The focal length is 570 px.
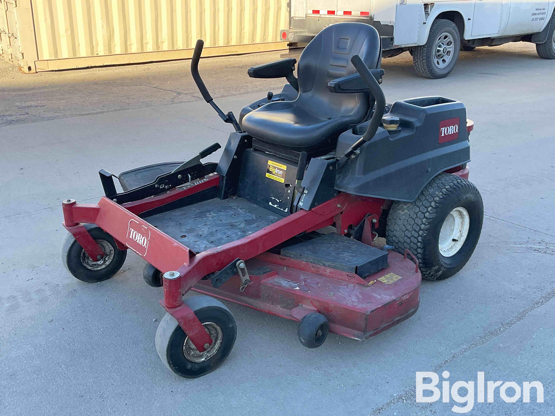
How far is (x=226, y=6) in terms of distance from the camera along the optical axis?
10438 millimetres

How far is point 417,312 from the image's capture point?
3.03m

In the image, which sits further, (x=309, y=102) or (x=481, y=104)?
(x=481, y=104)

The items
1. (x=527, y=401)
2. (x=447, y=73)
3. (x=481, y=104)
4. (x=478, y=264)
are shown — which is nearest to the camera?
(x=527, y=401)

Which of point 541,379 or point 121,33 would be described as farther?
point 121,33

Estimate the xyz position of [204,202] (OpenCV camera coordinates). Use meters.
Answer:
(-0.45, -0.03, 3.46)

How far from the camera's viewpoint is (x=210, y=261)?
2.57m

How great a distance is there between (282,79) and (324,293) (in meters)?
6.82

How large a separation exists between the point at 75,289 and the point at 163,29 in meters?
7.58

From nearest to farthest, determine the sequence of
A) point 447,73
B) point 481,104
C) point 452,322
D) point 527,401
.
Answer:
1. point 527,401
2. point 452,322
3. point 481,104
4. point 447,73

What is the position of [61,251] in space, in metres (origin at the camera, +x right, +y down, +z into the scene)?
(-1.34, 0.27, 3.50)

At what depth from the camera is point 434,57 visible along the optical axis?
880cm

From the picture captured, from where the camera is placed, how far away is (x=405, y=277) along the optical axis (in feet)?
9.32

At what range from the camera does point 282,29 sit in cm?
1016

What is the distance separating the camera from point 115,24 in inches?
369

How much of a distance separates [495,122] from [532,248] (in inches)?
130

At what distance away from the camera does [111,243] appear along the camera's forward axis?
328 centimetres

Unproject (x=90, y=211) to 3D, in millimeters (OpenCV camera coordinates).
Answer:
(-993, 19, 3006)

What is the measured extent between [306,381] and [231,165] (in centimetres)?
148

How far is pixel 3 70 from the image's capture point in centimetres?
881

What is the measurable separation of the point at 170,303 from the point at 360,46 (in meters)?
1.99

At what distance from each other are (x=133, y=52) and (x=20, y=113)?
344 centimetres

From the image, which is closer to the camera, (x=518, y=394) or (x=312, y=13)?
(x=518, y=394)
